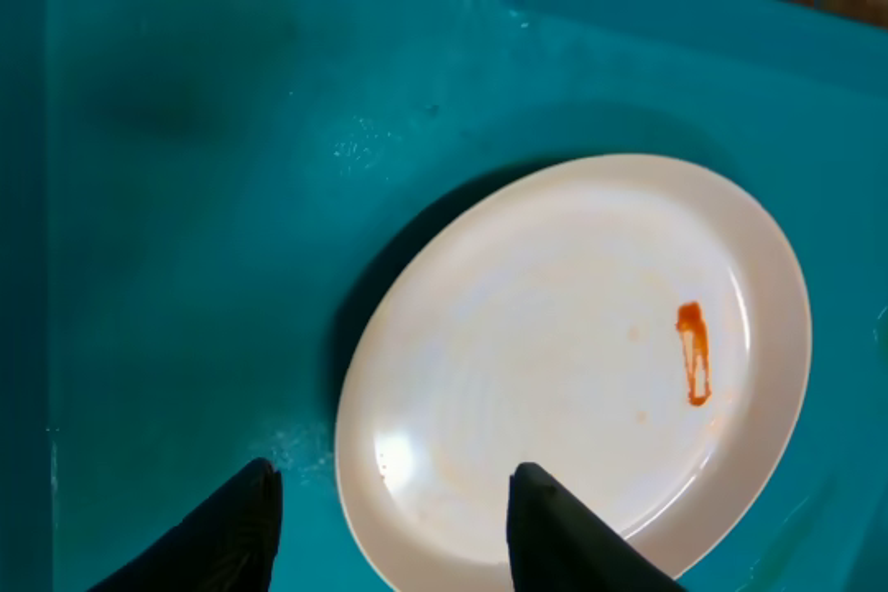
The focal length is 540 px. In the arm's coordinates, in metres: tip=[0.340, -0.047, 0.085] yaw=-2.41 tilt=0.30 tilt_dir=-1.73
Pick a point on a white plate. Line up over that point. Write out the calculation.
White plate: at (518, 364)
Spot straight below the gripper: (328, 327)
Offset right in the image ~ 0.070 m
Offset up in the image ~ -0.018 m
Image right, in the arm's axes = (cos(yaw), sin(yaw)) = (cos(-2.41), sin(-2.41)) = (-0.744, -0.668)
Image up, in the arm's axes = (-sin(yaw), cos(yaw)) = (0.668, -0.744)
Move = offset right * image right + offset up * image up = 0.070 * (-0.744, -0.668) + (-0.018) * (0.668, -0.744) = (-0.064, -0.033) m
Goal = tip + move = (0.340, -0.047) + (-0.064, -0.033) = (0.276, -0.080) m
Length of the move = sqrt((-0.064)**2 + (-0.033)**2) = 0.072 m
Lined up to begin with (within 0.02 m)? 0.072 >= 0.02, so no
